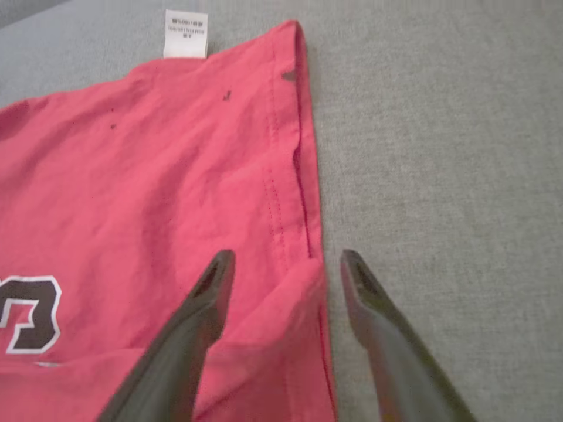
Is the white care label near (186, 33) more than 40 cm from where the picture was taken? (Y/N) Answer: N
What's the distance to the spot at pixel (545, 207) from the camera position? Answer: 13 cm
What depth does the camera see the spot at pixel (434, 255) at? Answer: 13 cm
